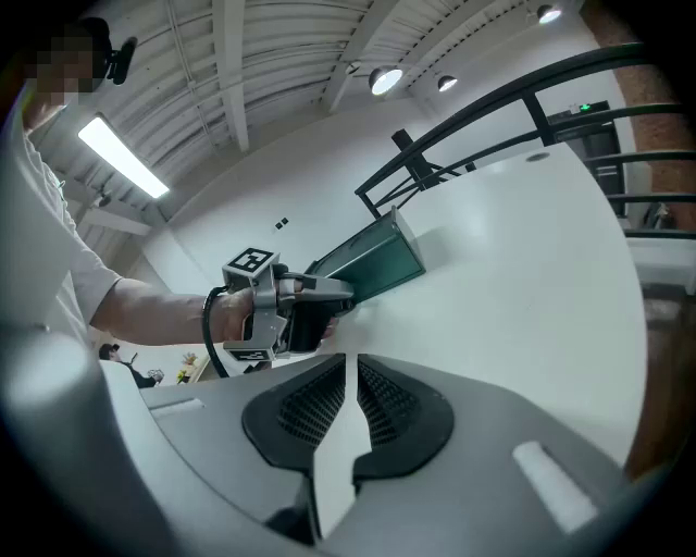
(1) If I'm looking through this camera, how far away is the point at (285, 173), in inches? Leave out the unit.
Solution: 102.0
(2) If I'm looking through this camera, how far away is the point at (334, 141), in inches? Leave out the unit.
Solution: 106.9
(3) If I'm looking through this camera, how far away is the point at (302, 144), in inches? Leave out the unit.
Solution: 102.4
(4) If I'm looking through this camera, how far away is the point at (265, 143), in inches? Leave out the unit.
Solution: 98.3
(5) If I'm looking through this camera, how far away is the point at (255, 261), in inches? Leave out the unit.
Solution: 8.6
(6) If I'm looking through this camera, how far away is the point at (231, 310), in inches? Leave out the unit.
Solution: 7.8
